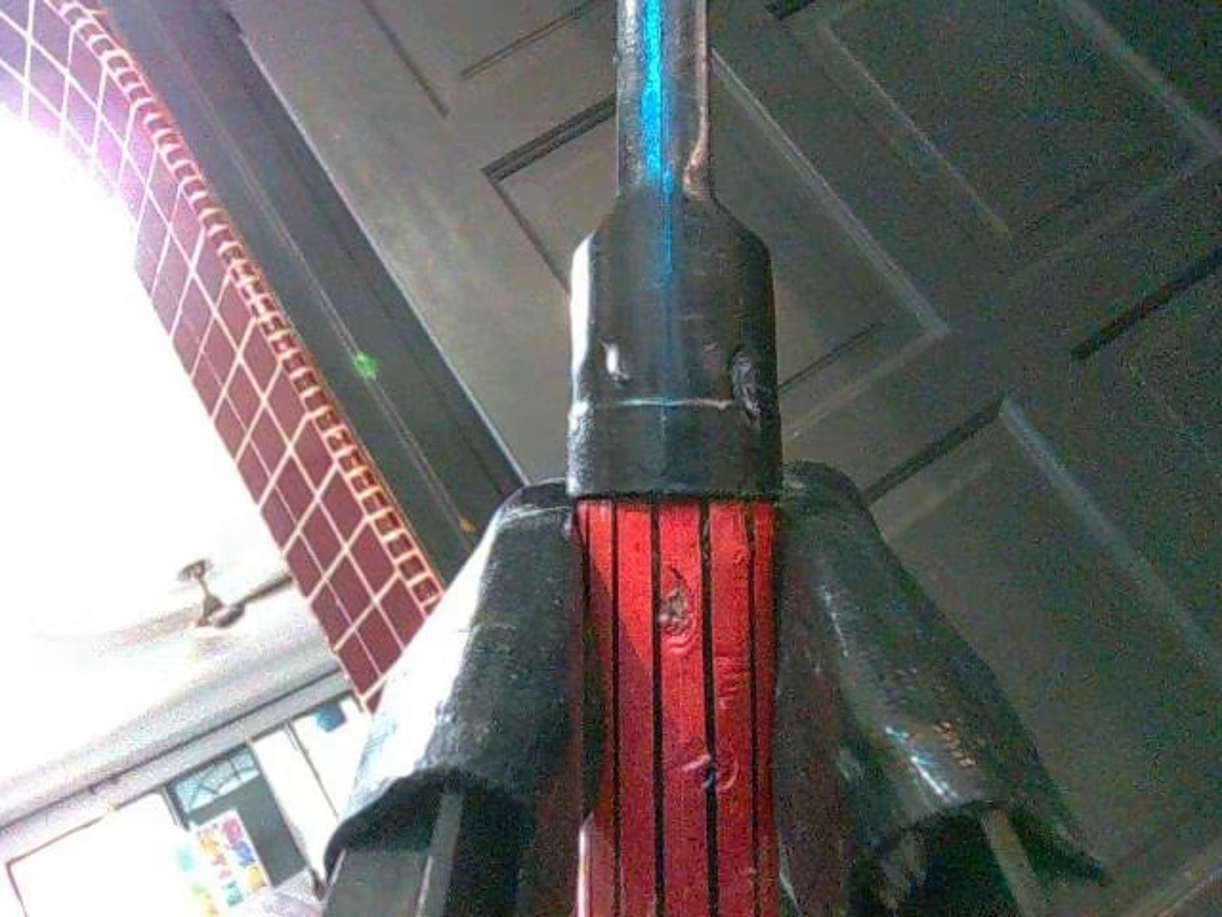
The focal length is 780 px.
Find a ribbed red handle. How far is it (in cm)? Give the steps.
Location: (680, 831)
Opposite edges: (606, 708), (770, 708)
Size in pixels = 770 - 606 = 164 px
Physical size ≈ 1.6 cm
Depth = focal length · physical size / size in pixels = 780 · 1.6 / 164 = 7.6 cm
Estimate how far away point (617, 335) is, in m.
0.082
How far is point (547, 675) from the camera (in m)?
0.063
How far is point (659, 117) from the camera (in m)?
0.087
